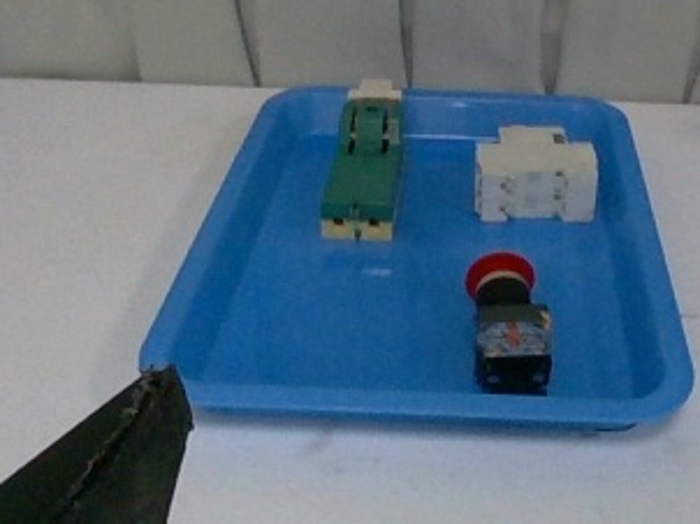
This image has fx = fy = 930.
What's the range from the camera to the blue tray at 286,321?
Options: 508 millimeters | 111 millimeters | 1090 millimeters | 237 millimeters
508 millimeters

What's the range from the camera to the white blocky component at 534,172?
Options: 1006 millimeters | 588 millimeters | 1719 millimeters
588 millimeters

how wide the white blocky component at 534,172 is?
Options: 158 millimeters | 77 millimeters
77 millimeters

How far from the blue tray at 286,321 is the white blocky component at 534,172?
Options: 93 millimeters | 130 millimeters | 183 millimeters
183 millimeters

